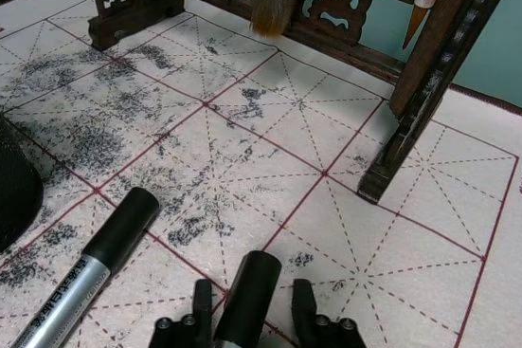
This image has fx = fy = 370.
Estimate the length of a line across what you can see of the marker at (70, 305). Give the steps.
Actual size ≈ 1.6 cm
Edge pixels: (53, 293), (81, 314)
Size in the image = √((81 − 53)² + (314 − 293)²) = 35 px
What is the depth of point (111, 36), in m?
0.309
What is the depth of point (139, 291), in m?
0.182
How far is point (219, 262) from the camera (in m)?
0.193
